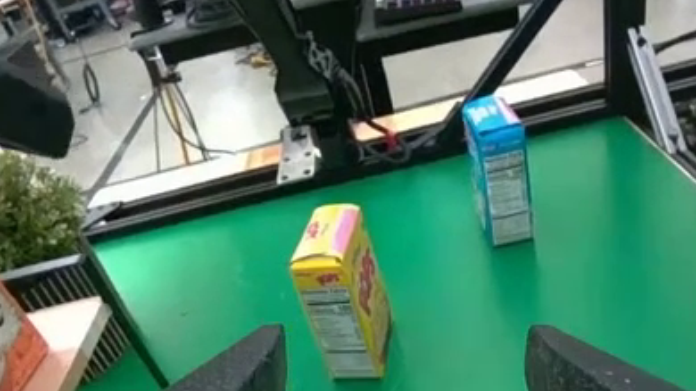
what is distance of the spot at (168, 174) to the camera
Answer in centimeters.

~89.6 cm

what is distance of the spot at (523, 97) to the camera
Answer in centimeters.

~81.1 cm

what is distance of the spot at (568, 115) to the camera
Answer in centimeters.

~72.7 cm

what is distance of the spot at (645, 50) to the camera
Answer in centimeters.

~66.4 cm

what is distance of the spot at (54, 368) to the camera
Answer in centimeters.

~33.3 cm

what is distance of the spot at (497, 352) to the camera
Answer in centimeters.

~44.8 cm

